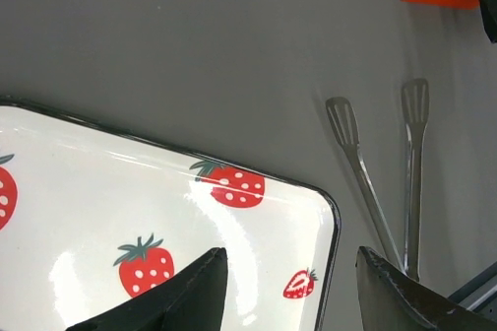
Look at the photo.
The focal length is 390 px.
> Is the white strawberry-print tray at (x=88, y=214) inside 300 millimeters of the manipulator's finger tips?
yes
